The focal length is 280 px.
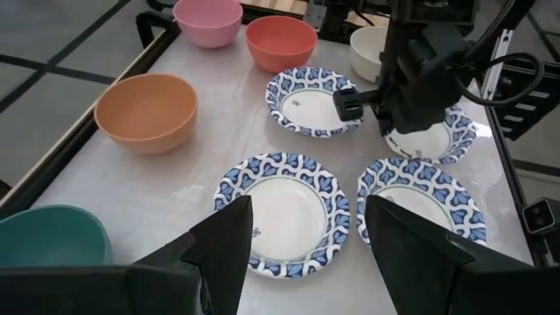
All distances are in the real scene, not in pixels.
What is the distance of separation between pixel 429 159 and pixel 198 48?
560 millimetres

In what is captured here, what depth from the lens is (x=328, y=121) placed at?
0.555 m

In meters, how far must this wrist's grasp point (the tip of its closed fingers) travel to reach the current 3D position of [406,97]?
0.278

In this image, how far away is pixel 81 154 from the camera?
1.512 feet

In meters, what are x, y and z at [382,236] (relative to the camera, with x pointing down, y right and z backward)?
(0.025, 0.032, -0.091)

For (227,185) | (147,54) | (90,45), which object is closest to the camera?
(227,185)

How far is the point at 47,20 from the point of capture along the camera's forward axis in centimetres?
224.9

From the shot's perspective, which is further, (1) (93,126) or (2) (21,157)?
(2) (21,157)

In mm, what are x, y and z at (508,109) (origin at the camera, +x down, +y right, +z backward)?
(-135, 609, -755)

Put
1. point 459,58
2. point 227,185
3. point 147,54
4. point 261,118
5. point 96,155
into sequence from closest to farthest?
point 459,58, point 227,185, point 96,155, point 261,118, point 147,54

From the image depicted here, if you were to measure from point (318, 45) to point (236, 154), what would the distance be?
407mm

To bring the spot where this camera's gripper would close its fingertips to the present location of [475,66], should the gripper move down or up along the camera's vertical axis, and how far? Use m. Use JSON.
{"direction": "up", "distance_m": 0.115}

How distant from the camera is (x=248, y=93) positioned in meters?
0.590

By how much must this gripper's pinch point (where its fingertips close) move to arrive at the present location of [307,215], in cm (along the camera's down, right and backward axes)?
(6.4, 2.7, -31.5)

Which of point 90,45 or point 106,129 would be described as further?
point 90,45

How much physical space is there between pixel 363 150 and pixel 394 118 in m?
0.132

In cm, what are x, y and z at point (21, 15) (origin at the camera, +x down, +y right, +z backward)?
(-115.8, -209.1, -225.5)

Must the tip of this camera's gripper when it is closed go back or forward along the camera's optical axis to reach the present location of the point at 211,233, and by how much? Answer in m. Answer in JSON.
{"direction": "back", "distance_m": 0.035}

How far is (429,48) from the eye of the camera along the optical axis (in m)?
0.305

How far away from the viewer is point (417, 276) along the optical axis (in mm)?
73

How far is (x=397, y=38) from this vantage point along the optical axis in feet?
1.121

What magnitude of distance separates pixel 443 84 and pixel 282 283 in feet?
0.998

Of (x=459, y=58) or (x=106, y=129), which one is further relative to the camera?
(x=106, y=129)

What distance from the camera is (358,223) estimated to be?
15.23 inches

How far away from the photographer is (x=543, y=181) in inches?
64.81

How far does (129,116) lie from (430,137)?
1.817ft

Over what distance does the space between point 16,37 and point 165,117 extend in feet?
8.188
